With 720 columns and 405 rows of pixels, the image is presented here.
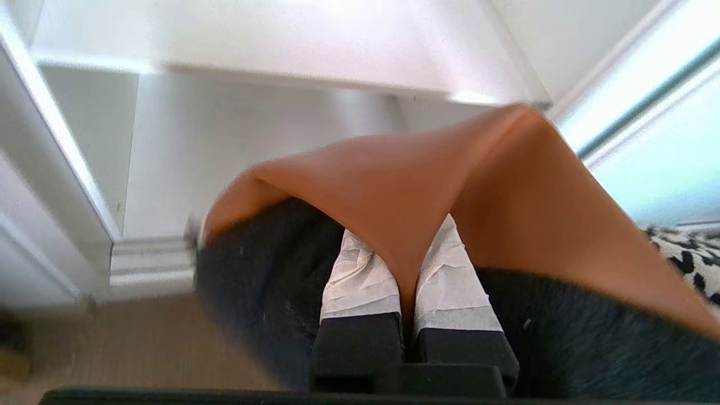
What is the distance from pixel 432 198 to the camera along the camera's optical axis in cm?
10.7

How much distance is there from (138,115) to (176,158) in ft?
0.518

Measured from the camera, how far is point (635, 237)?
0.122 metres

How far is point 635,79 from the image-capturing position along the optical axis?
58.8 cm

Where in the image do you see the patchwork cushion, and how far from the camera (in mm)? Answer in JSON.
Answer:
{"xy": [427, 186], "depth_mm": 109}

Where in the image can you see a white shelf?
(270, 40)

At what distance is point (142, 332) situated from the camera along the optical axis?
768 mm

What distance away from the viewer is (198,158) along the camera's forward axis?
0.918 metres

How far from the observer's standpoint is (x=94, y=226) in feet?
1.980

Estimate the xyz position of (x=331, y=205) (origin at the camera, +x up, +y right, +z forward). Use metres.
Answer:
(0.001, -0.009, 0.113)

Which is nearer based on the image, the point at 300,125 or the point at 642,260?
the point at 642,260

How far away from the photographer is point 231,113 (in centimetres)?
102.7

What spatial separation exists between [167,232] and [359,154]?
0.791 meters

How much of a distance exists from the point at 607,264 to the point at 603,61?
1.810 feet

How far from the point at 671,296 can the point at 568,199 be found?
0.137 ft

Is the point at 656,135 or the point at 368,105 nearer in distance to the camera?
the point at 656,135

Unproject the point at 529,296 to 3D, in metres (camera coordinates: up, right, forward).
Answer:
(-0.031, 0.060, 0.129)

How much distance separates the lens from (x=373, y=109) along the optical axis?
1.240 meters

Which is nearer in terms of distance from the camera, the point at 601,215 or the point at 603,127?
the point at 601,215
